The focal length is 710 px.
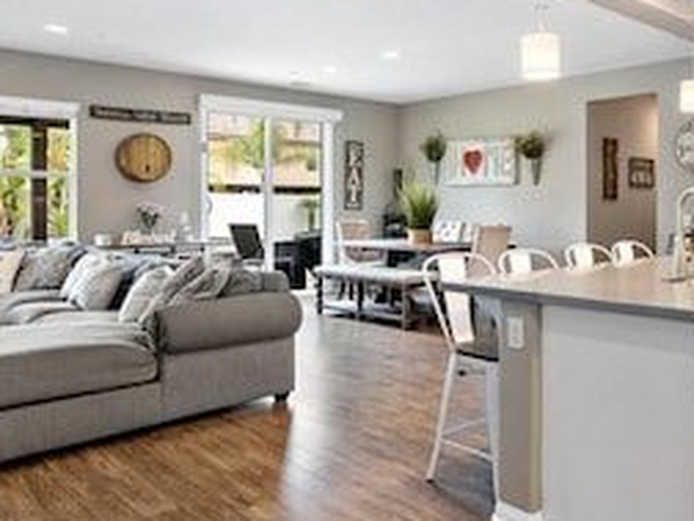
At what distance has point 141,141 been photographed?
27.2 ft

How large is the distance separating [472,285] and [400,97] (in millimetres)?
7504

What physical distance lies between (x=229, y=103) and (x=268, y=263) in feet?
6.88

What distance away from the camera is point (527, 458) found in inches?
106

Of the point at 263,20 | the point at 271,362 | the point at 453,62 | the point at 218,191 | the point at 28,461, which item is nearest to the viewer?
the point at 28,461

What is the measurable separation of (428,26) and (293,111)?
3.74 metres

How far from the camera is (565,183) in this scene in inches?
325

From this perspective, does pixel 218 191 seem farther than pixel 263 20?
Yes

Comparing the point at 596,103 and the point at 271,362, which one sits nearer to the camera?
the point at 271,362

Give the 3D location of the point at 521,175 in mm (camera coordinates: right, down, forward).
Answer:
(2251, -1093, 8730)

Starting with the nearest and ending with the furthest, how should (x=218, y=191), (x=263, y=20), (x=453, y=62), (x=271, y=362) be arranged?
(x=271, y=362)
(x=263, y=20)
(x=453, y=62)
(x=218, y=191)

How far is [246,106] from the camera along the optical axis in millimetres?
9050

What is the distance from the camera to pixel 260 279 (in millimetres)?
4549

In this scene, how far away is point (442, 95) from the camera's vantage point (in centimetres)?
960

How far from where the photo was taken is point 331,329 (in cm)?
720

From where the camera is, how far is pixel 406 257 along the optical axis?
30.2ft

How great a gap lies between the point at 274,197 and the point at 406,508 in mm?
6968

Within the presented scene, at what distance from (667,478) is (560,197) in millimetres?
6471

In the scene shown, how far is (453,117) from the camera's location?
9.67 metres

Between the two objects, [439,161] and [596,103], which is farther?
[439,161]

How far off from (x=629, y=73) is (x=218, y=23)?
14.4 ft

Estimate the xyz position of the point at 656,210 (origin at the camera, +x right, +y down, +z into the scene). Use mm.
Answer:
(3719, -593, 8010)

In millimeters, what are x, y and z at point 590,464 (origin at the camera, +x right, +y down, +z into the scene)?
(878, 716, 2497)
